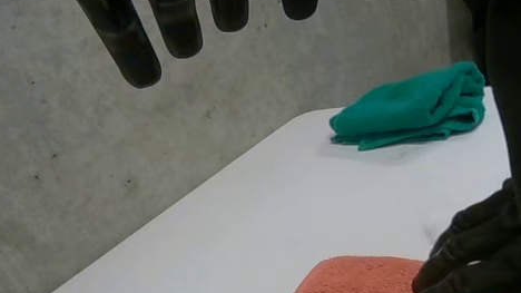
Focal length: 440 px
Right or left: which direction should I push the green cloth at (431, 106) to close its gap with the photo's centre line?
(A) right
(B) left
(B)
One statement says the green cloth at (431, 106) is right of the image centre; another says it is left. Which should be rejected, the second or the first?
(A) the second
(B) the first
(A)
